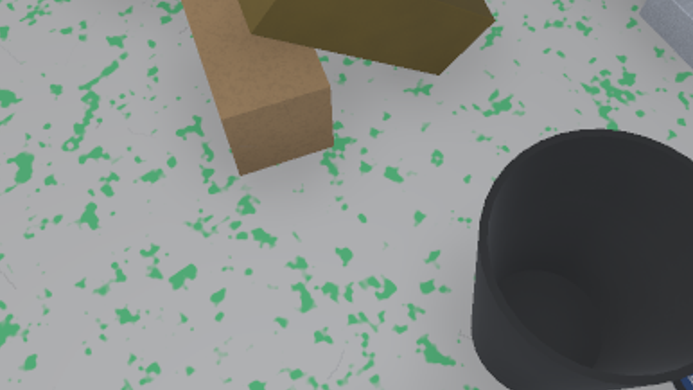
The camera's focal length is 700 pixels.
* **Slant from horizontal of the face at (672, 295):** 82°
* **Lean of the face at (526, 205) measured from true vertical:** 7°
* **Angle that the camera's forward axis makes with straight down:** 26°
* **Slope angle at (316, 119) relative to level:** 90°
